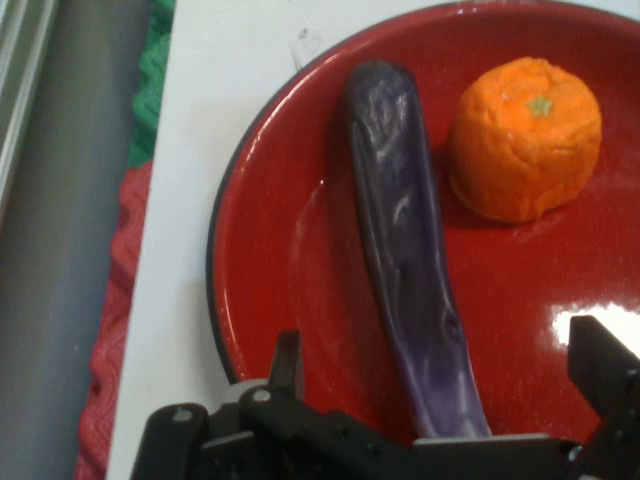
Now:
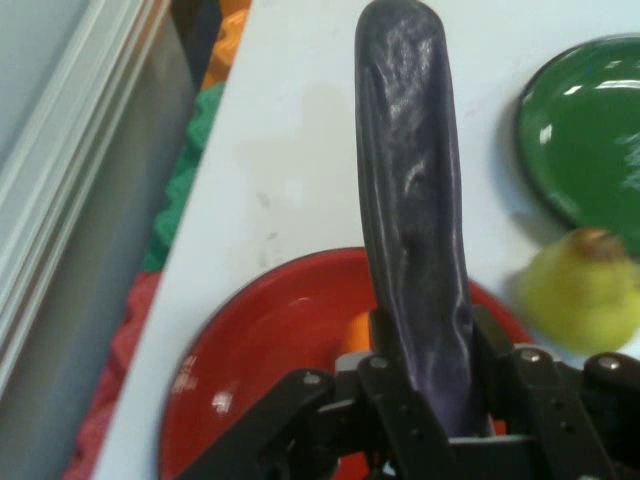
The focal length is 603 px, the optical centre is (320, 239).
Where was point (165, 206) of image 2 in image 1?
[142, 84]
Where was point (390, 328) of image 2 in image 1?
on the gripper
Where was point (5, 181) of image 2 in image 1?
out of view
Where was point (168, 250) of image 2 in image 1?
[157, 134]
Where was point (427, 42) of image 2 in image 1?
moved
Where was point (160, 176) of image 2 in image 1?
[129, 62]
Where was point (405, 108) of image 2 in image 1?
moved
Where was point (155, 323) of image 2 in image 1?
[165, 167]
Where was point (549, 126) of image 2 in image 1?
out of view
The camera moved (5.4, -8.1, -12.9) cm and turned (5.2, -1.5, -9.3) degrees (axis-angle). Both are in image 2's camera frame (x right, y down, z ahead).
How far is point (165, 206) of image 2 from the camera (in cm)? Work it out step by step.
Same point in image 1: (142, 84)
Lens distortion: small
Corrected for the turn = (142, 84) rotated by (-5.2, 1.5, 9.3) degrees = (185, 117)
Parallax in y = 117 - 206 = -89 px
Pixels from centre = 117 - 239 = -122 px
Depth = (focal length * move down - pixels from centre * move ahead) / parallax = (603 * (-8.1) - (-122) * (-12.9)) / (-89) = (-4884.3 - 1573.8) / (-89) = -6458.1 / (-89) = 72.6 cm
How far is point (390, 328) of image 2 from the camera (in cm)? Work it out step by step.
Same point in image 1: it moves with the camera, so can't triangulate
Depth ~ 16.0 cm
